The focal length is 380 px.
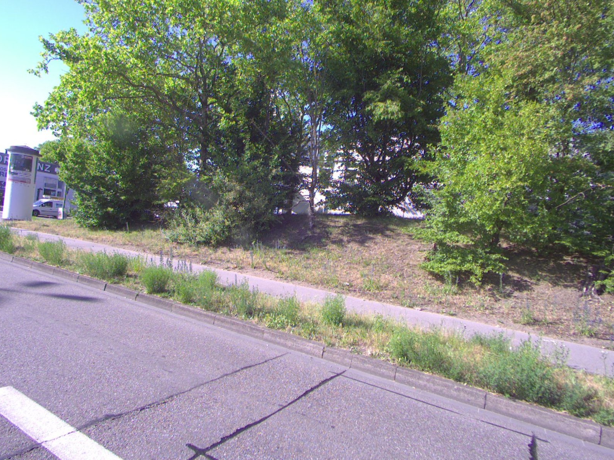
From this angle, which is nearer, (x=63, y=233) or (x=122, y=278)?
(x=122, y=278)

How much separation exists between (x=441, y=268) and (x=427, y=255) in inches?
29.2

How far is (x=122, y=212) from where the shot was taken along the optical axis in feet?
55.1

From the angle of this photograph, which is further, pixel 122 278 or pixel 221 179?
pixel 221 179

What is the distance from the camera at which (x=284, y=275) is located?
1085 centimetres

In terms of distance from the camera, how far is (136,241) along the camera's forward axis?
14.7 metres

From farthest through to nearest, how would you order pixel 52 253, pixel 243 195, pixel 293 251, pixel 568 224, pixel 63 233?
pixel 63 233
pixel 243 195
pixel 293 251
pixel 568 224
pixel 52 253

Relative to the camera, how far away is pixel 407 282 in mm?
10188

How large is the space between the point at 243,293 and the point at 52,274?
484cm

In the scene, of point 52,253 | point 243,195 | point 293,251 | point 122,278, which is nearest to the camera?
point 122,278

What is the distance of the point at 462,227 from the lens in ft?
36.2

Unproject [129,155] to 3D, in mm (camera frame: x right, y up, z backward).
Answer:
(-7974, 3215, -16623)

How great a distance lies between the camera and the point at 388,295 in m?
9.49

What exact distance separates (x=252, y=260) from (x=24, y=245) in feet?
23.3

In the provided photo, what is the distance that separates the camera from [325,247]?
13.0 m

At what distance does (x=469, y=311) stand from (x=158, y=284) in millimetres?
6712

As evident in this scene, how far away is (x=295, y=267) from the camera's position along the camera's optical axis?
37.5 feet

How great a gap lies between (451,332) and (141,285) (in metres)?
5.99

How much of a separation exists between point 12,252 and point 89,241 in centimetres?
501

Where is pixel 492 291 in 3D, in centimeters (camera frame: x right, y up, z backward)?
(458, -147, -965)

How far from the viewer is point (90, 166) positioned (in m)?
16.3

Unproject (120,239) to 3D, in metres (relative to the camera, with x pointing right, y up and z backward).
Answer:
(-7.49, -0.38, -14.79)
